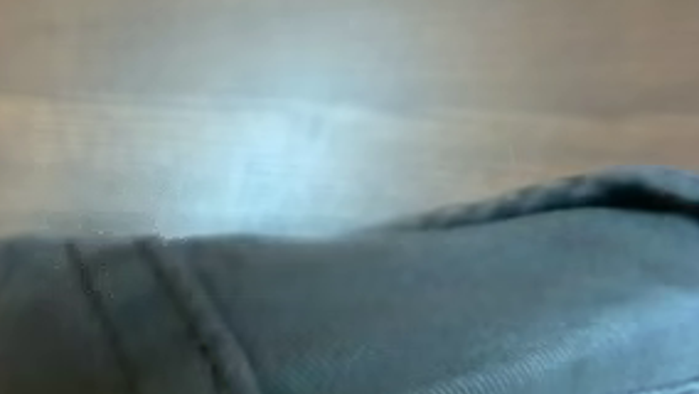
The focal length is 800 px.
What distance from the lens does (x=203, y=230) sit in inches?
18.97

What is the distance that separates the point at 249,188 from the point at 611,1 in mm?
279

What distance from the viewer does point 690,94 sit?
579 mm

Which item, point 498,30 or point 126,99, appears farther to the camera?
point 498,30

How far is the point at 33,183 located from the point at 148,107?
0.085 meters

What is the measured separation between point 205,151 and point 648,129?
29.3cm

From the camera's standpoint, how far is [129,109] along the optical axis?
0.478 m

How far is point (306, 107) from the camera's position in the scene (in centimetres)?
50.8

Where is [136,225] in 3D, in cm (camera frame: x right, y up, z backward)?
(-12.8, -1.8, -47.2)

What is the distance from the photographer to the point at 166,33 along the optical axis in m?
0.489

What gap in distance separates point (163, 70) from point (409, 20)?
0.165m

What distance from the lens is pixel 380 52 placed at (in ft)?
1.721

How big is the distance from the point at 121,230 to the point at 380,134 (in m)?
0.173

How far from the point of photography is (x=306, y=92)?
1.669 ft

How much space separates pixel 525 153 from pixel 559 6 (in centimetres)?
10.5

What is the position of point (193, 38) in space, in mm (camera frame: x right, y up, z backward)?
(-99, 100, -493)

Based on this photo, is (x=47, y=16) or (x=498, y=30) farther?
(x=498, y=30)

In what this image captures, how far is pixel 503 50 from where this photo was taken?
1.795ft

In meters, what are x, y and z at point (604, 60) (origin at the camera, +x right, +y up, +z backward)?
(0.165, 0.092, -0.565)

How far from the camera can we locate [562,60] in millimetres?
557
